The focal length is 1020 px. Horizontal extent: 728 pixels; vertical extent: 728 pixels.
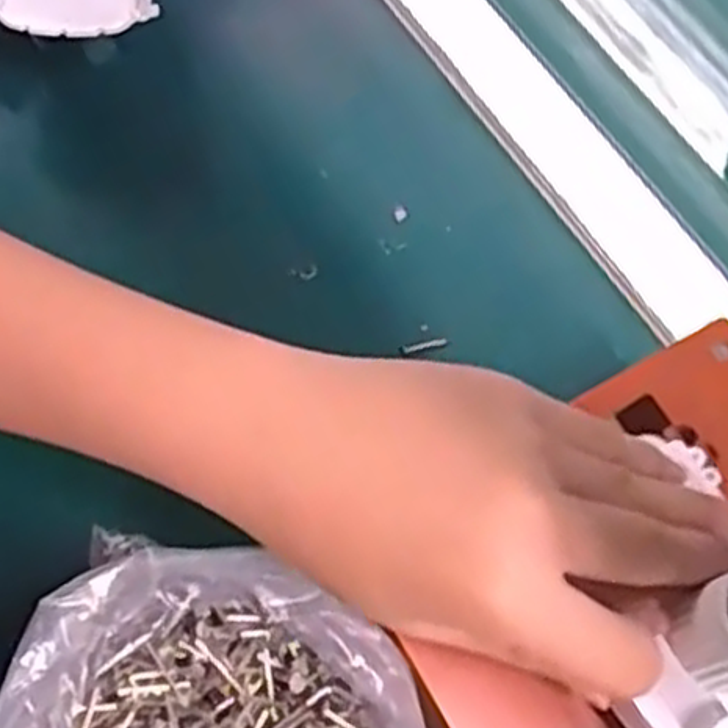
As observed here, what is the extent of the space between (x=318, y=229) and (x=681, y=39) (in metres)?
0.204

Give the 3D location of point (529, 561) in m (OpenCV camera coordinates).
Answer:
(0.038, 0.044, 0.254)

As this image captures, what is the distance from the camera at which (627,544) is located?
0.918 feet

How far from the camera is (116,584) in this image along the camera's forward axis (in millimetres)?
295

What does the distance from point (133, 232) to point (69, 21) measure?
0.089 meters

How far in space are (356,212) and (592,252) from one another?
10.3cm

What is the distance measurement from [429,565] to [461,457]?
2.7cm

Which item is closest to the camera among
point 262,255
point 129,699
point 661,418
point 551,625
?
point 551,625

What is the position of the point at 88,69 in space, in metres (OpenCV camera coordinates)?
(-0.119, -0.127, 0.418)

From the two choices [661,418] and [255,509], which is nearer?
[255,509]

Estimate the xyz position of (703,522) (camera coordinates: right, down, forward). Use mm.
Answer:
(92, 41, 305)

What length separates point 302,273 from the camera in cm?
41.4

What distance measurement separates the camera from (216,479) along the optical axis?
0.277m

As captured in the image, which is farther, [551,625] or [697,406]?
[697,406]

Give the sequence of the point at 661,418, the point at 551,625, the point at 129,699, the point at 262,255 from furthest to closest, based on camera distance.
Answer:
the point at 262,255 → the point at 661,418 → the point at 129,699 → the point at 551,625

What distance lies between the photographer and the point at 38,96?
41.2 centimetres

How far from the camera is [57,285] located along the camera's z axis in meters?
0.287

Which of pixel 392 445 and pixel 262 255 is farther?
pixel 262 255

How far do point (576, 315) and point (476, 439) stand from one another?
18.0cm

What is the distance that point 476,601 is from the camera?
255mm

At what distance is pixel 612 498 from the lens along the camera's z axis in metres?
0.282

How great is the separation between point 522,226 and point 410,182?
0.050 metres

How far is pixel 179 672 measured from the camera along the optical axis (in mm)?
293
